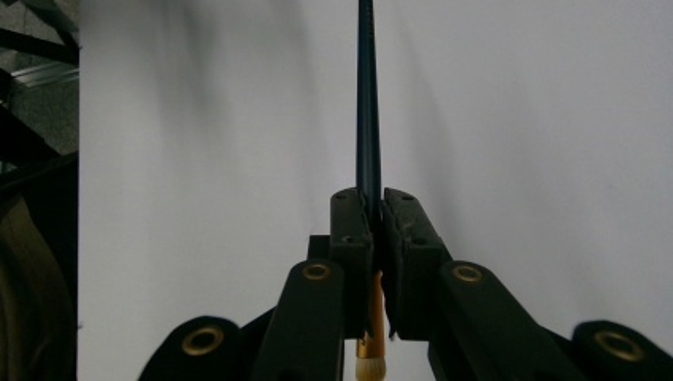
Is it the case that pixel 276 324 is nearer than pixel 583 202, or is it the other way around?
pixel 276 324

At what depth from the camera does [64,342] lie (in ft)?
0.937

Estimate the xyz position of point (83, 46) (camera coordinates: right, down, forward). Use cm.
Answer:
(-19.7, -11.2, 26.6)

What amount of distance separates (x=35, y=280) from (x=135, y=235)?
17.4cm

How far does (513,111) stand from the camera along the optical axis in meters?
0.202

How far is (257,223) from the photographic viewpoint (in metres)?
0.197

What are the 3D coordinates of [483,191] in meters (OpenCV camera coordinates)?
(0.080, 0.000, 0.187)

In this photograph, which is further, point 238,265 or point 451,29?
point 451,29

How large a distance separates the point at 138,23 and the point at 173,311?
0.219 metres

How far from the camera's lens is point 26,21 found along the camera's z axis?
1.095 m

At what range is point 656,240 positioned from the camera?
0.552 ft

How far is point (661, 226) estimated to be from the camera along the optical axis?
0.170 m

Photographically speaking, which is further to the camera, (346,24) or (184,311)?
(346,24)

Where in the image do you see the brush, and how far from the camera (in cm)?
[367,119], 9.5 cm

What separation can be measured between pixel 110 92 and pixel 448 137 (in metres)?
0.232

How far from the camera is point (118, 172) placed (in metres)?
0.219

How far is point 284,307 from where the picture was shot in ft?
0.199

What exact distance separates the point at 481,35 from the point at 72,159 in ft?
1.412
